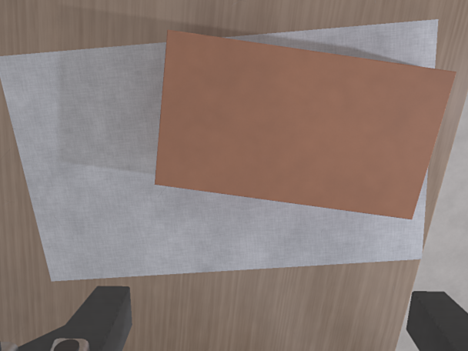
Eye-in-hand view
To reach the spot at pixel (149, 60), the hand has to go left.
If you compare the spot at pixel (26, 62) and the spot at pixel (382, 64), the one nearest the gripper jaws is the spot at pixel (382, 64).
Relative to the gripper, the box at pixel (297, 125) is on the right.
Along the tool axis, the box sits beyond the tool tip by 0.244 metres.
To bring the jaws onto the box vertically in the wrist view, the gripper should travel 0.006 metres up.
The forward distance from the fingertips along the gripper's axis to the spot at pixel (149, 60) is 0.305 metres.
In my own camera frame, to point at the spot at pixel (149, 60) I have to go up.
